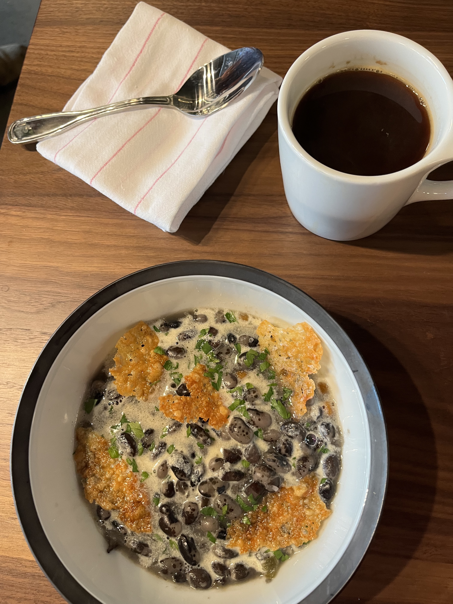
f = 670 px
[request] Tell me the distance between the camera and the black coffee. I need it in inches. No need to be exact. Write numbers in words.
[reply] fifteen inches
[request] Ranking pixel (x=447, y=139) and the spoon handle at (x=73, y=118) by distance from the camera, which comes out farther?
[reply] the spoon handle at (x=73, y=118)
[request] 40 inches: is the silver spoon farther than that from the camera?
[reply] no
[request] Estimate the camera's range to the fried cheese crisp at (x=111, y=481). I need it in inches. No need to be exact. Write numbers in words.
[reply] fifteen inches
